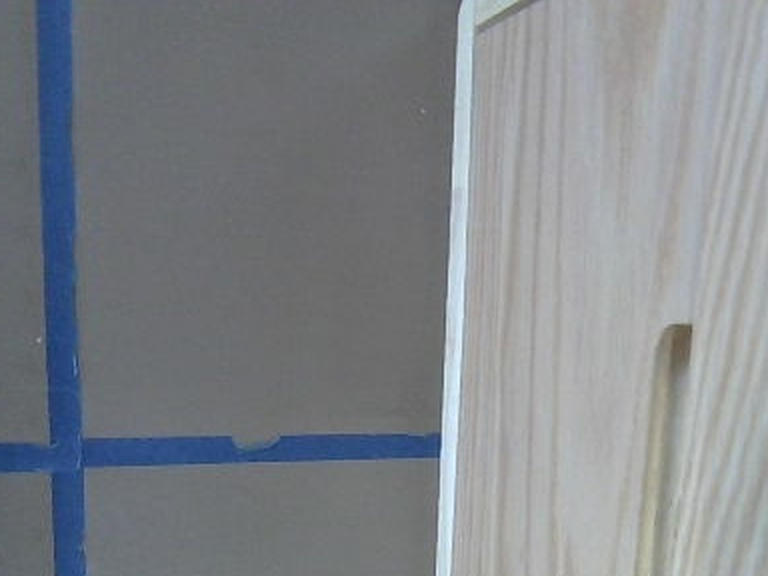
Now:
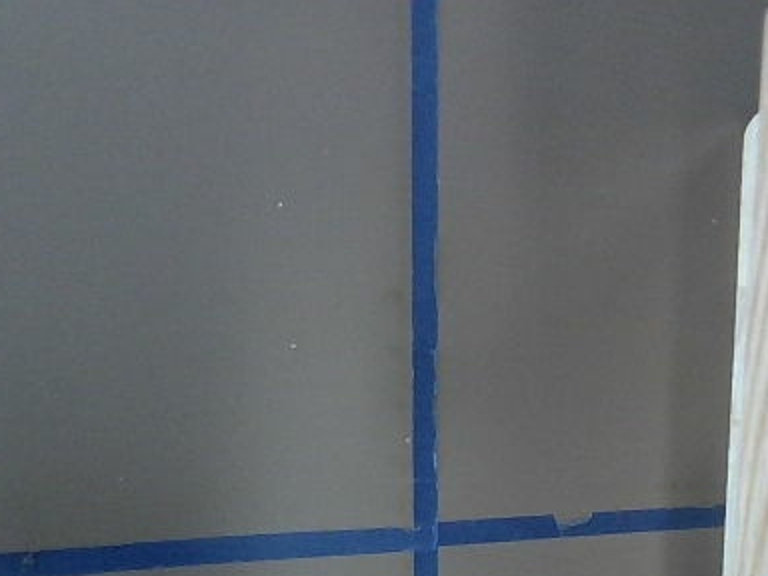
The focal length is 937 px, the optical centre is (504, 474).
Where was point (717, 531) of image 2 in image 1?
[431, 461]
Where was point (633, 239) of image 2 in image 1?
[323, 121]
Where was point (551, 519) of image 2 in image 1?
[227, 441]
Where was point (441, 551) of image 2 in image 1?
[86, 472]
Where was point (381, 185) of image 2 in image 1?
out of view
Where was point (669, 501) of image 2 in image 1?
[373, 426]
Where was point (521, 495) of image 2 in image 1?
[188, 411]
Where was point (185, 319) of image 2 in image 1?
out of view
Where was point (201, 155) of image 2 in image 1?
out of view
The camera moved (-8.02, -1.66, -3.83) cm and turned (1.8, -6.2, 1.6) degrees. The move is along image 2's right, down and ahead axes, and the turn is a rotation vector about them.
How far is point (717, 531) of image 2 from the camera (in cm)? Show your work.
Same point in image 1: (431, 461)
Lens distortion: small
Without the rotation = (431, 461) rotated by (-1.8, 6.2, -1.6) degrees = (533, 491)
Shift in x = 533 - 717 = -184 px
Pixels from centre = 533 - 504 = 29 px
Depth = (focal length × move right - pixels from centre × move ahead) / shift = (937 × (-8.02) - 29 × (-3.83)) / (-184) = (-7514.74 - (-111.07)) / (-184) = -7403.67 / (-184) = 40.2 cm
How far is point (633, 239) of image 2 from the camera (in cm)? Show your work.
Same point in image 1: (323, 121)
Lens distortion: small
Without the rotation = (323, 121) rotated by (-1.8, 6.2, -1.6) degrees = (419, 163)
Shift in x = 419 - 633 = -214 px
Pixels from centre = 419 - 504 = -85 px
Depth = (focal length × move right - pixels from centre × move ahead) / shift = (937 × (-8.02) - (-85) × (-3.83)) / (-214) = (-7514.74 - 325.55) / (-214) = -7840.29 / (-214) = 36.6 cm
